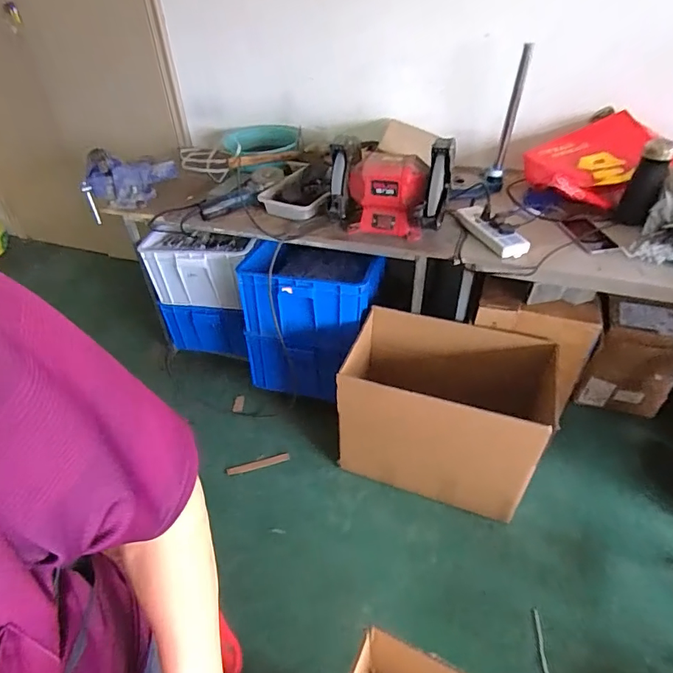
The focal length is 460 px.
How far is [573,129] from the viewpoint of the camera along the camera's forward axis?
4.472ft

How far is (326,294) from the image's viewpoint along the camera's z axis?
1294 millimetres

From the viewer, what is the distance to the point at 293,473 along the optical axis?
1436 millimetres

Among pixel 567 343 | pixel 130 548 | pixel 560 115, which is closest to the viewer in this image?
pixel 130 548

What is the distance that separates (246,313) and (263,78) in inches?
29.74

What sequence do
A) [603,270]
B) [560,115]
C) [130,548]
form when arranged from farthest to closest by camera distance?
[560,115] → [603,270] → [130,548]

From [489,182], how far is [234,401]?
1.088 m

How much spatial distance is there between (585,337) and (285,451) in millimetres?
911

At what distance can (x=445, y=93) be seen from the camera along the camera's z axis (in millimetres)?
1447

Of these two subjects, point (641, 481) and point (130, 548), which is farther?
point (641, 481)

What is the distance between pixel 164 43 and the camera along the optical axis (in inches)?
60.53

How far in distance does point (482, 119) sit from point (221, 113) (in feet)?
3.028

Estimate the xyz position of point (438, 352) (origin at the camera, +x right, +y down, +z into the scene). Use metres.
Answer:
(0.272, 0.046, 1.306)

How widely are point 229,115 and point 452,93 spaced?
80.1cm

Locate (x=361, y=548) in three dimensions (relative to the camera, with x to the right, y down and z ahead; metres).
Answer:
(0.061, 0.579, 1.244)

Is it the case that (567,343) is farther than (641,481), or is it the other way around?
(641,481)

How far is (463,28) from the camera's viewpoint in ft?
3.970

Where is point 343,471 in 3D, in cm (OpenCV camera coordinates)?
(1.2, 42.6, 144.3)

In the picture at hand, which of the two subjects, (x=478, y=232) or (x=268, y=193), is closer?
(x=478, y=232)

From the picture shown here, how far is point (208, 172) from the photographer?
1625 mm

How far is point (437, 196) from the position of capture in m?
1.112

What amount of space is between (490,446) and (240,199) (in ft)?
3.208

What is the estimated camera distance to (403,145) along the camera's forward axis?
1.440 m
